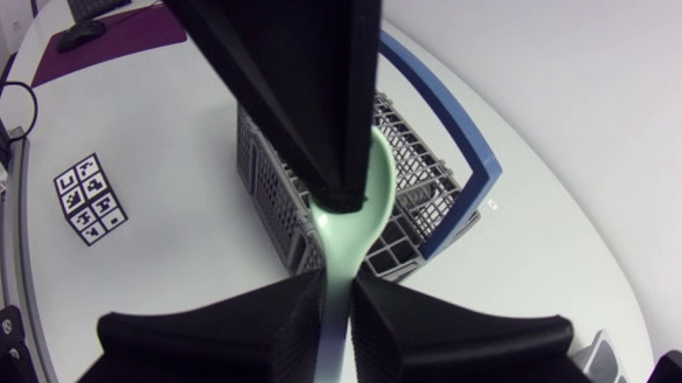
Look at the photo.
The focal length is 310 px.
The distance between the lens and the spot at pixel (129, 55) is 17.5in.
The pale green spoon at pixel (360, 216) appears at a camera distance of 3.6in.
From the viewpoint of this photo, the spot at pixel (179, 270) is 10.9in away.
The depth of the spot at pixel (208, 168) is 13.9in.
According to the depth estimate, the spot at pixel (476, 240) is 15.8in from the camera.
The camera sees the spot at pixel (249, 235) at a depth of 12.6in.
